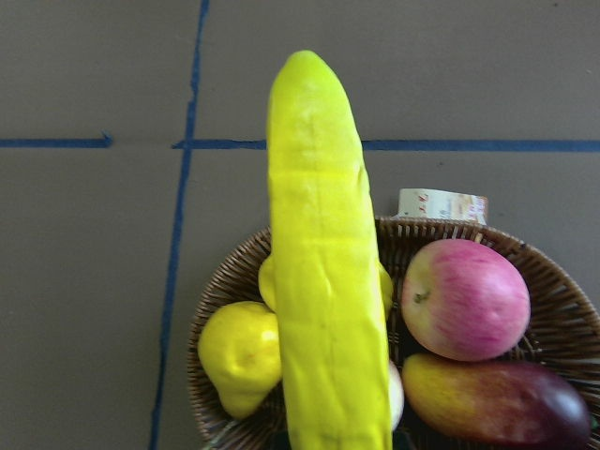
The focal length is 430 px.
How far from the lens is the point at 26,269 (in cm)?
45.3

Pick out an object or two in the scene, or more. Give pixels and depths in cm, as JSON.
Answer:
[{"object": "banana", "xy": [323, 281], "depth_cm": 11.4}]

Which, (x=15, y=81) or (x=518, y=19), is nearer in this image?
(x=518, y=19)

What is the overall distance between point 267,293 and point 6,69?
0.43 m

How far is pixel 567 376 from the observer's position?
1.025 feet

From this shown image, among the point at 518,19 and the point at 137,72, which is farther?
the point at 137,72

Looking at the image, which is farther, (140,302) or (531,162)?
(140,302)

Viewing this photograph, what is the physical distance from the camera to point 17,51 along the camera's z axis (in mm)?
504

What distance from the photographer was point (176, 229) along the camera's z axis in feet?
1.39

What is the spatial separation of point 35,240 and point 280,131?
0.43 m

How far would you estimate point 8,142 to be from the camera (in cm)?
48.4

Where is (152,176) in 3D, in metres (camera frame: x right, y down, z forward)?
(-0.151, -0.047, 0.439)

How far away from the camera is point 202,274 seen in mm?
411

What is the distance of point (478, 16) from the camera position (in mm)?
396

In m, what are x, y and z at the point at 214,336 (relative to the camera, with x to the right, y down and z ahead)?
(-0.063, 0.081, 0.313)

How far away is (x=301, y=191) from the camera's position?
0.390 feet

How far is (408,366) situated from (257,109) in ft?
0.89

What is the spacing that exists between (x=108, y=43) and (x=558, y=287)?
0.50 meters
